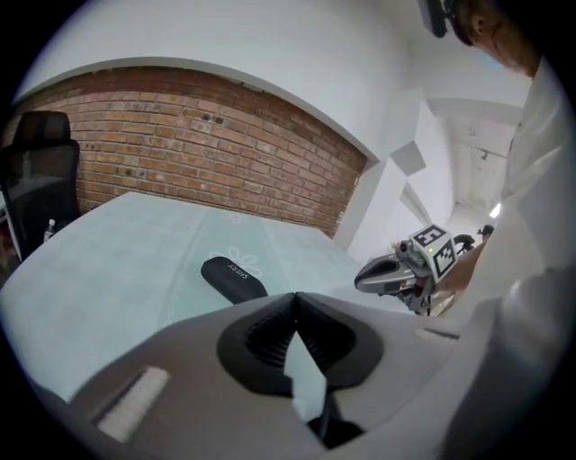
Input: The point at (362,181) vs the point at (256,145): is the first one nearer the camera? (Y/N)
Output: N
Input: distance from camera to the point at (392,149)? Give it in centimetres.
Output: 74.7 centimeters
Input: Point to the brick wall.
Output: (208,154)
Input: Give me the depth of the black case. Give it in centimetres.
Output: 24.0 centimeters
